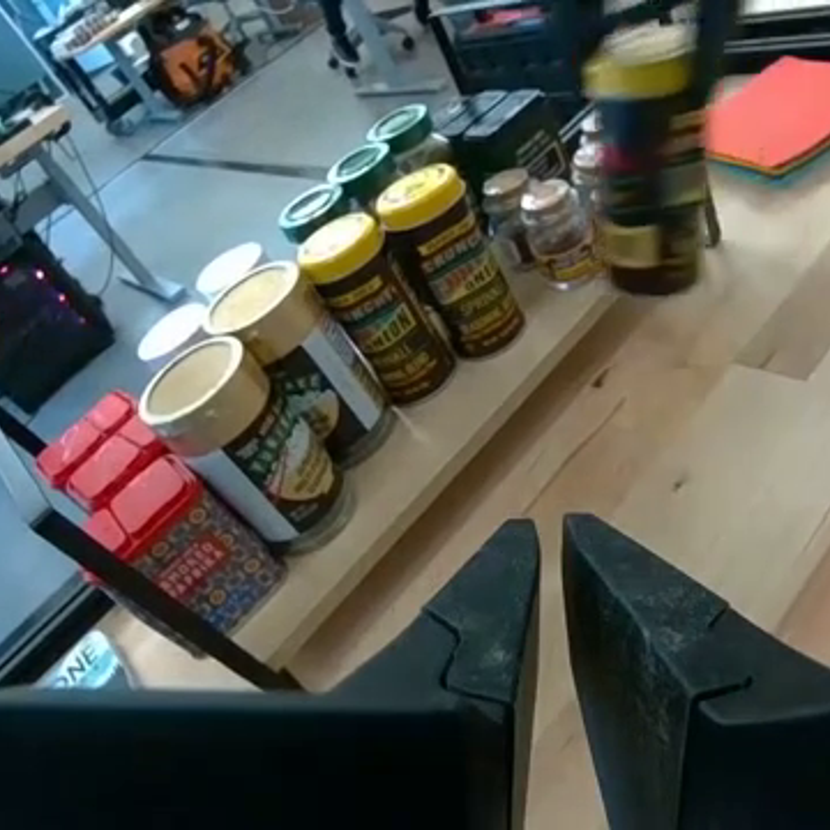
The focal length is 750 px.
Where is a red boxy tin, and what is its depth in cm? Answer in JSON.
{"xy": [167, 526], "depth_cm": 35.1}
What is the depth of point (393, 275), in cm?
41.6
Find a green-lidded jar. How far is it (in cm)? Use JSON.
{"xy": [319, 206], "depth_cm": 45.3}
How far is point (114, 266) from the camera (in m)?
3.466
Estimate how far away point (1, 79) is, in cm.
394.3
